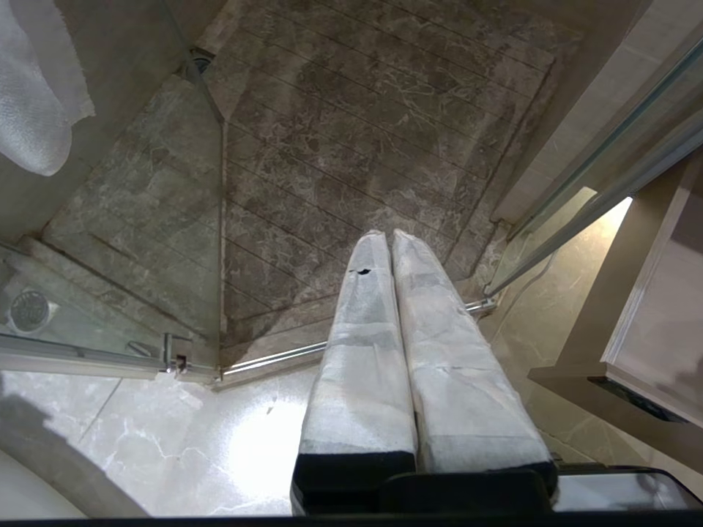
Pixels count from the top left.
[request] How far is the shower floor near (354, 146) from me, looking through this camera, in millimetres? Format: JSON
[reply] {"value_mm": 1061}
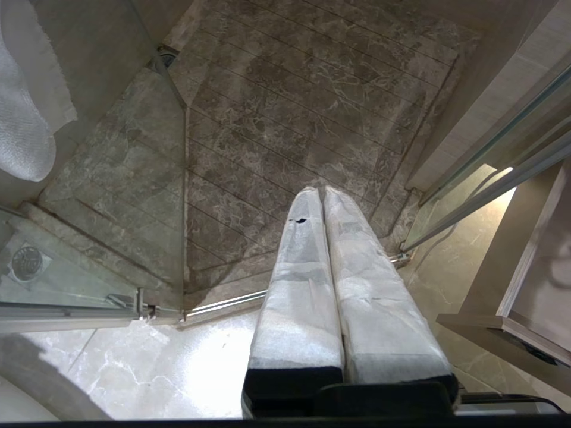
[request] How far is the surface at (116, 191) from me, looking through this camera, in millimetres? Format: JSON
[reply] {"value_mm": 941}
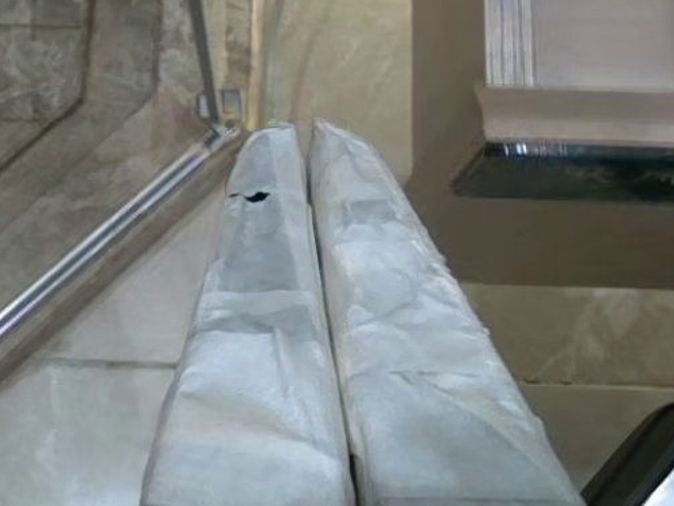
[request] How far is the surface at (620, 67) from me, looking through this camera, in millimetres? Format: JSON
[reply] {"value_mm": 437}
